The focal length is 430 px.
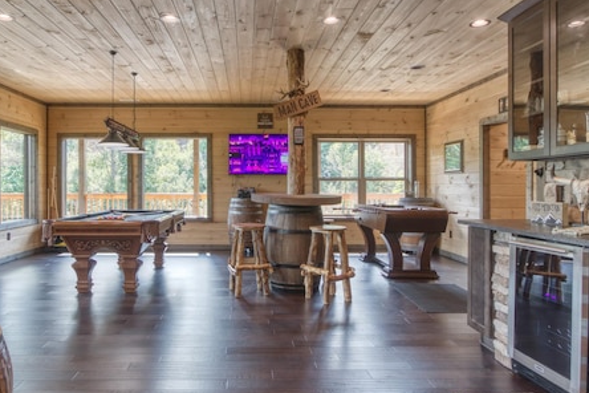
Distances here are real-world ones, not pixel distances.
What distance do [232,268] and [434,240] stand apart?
2.67 metres

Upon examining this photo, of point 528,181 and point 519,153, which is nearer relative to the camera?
point 519,153

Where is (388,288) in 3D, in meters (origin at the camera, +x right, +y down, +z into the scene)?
(1.03, 1.04, 4.95)

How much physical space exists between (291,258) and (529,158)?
240 centimetres

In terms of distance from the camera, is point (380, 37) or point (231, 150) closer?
point (380, 37)

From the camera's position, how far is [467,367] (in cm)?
283

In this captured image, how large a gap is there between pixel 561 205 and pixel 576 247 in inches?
22.1

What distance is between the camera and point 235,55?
191 inches

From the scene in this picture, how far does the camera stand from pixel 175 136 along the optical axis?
764 centimetres

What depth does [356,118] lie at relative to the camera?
799cm

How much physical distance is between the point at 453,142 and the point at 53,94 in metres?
6.50

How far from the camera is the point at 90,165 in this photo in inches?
300

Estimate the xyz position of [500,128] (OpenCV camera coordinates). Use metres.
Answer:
(2.83, -0.95, 6.21)

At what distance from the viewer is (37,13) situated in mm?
3526

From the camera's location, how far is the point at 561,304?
2419 mm

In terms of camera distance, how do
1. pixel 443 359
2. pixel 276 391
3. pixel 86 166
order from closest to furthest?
pixel 276 391 → pixel 443 359 → pixel 86 166

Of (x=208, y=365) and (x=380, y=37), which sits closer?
(x=208, y=365)

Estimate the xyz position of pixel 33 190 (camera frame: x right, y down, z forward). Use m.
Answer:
(-4.43, -0.10, 6.94)

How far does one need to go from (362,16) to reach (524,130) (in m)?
1.66

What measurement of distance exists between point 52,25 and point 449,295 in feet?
15.6

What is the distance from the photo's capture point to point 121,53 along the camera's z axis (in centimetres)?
469

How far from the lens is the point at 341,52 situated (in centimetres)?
489

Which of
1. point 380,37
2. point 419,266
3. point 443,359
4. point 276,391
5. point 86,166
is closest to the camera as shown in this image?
point 276,391
